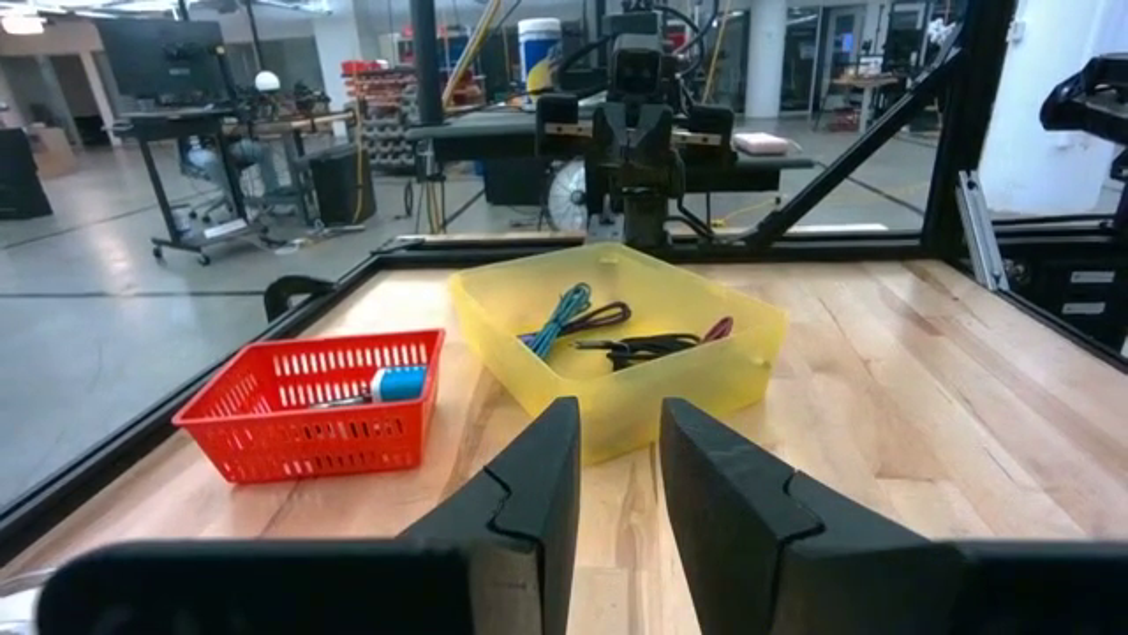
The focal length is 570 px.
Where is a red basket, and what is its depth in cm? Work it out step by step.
Pixel: (272, 440)
Endpoints: (175, 419), (433, 399)
Span in the image = √((433 - 175)² + (419 - 399)²) = 259 px
Real span ≈ 16.4 cm
Distance from the camera = focal length × real span / span in the image = 570 × 16.4 / 259 = 36.1 cm
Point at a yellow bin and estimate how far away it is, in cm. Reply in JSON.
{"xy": [506, 293], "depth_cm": 54.0}
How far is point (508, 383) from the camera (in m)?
0.458
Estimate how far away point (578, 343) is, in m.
0.507
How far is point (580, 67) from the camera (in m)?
0.554
